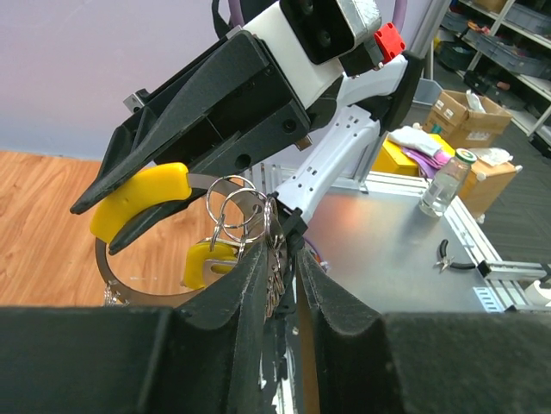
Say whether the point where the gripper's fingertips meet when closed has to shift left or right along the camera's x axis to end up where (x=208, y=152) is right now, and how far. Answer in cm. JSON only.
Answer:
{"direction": "left", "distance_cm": 4.1}

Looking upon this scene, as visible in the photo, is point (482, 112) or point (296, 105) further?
point (482, 112)

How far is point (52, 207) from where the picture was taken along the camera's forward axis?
1.980 ft

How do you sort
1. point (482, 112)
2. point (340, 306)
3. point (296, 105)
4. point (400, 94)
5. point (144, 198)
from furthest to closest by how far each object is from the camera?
point (482, 112), point (400, 94), point (296, 105), point (144, 198), point (340, 306)

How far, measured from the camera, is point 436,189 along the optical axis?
0.797 metres

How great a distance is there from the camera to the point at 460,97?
1.552 metres

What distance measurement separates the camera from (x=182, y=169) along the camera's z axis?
5.86 inches

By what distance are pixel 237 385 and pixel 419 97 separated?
2.411 m

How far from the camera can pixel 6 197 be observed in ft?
1.959

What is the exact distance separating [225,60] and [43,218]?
573 millimetres

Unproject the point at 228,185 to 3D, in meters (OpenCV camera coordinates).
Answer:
(-0.023, -0.011, 0.148)

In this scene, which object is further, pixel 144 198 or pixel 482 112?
pixel 482 112

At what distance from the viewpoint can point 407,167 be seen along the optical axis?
1.218 m

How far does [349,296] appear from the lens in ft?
0.287

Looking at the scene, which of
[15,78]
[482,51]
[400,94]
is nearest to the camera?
[400,94]

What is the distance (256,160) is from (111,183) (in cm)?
7.5

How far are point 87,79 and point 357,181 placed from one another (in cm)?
64.8

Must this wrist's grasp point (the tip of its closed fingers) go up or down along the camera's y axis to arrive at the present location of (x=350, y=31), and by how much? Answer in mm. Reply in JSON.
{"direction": "up", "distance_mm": 106}

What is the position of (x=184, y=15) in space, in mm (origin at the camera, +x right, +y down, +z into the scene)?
(-173, -349, 600)

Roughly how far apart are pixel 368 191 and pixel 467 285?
310 millimetres

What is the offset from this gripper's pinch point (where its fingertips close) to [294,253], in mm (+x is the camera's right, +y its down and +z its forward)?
(21, 47, 367)

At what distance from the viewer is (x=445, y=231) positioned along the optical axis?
798mm

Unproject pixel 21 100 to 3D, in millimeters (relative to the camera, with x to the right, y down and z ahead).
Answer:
(-525, -222, 672)

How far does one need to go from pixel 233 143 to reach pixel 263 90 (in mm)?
35

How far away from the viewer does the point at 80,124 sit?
72.0 centimetres

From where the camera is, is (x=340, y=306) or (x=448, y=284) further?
(x=448, y=284)

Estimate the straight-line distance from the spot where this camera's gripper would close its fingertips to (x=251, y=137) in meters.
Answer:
0.070
